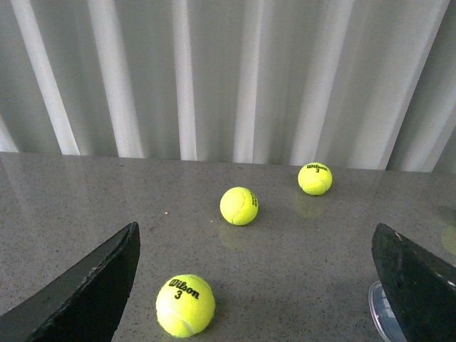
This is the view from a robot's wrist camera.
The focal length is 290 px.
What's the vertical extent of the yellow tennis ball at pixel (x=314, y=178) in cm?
I'd say 6.4cm.

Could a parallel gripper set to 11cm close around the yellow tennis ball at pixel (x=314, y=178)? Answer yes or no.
Yes

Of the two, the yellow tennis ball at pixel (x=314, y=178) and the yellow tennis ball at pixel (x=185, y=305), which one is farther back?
My answer is the yellow tennis ball at pixel (x=314, y=178).

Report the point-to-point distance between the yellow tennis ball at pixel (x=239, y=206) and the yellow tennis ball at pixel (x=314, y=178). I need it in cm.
Straight line: 18.7cm.

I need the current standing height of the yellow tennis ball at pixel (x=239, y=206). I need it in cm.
It stands 6.1cm high.

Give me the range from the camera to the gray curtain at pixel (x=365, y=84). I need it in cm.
Its depth is about 61.9cm.

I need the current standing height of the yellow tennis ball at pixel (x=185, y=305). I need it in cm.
I'd say 6.2cm.

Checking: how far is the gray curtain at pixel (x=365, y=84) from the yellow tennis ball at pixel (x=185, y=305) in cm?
Straight line: 57.8cm.

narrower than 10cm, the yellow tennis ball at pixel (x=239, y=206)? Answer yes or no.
Yes

